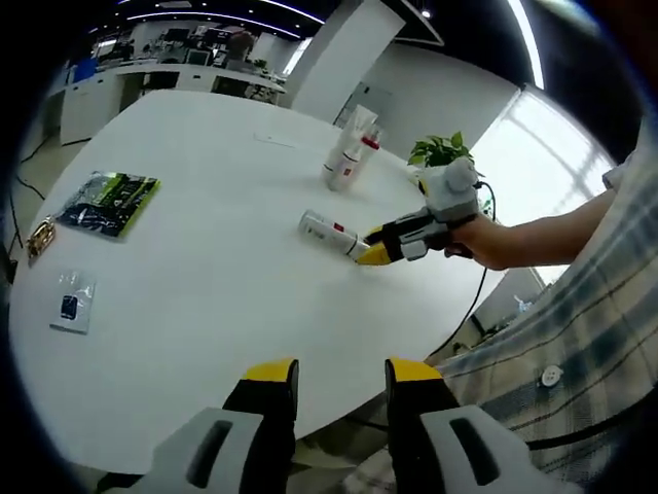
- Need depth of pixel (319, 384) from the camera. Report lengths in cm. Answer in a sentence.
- Pixel (319, 384) is at a depth of 17.3 cm.
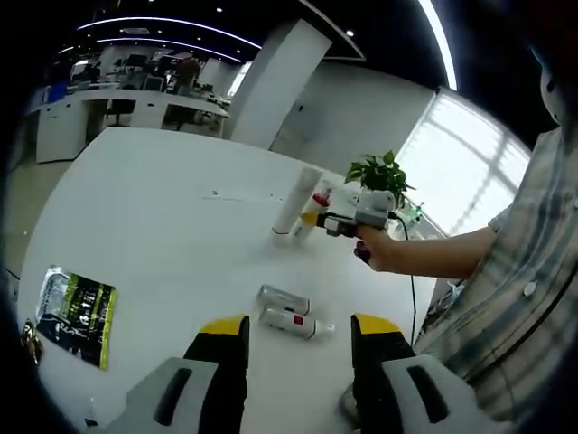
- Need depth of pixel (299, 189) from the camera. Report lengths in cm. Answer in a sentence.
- Pixel (299, 189) is at a depth of 35.6 cm.
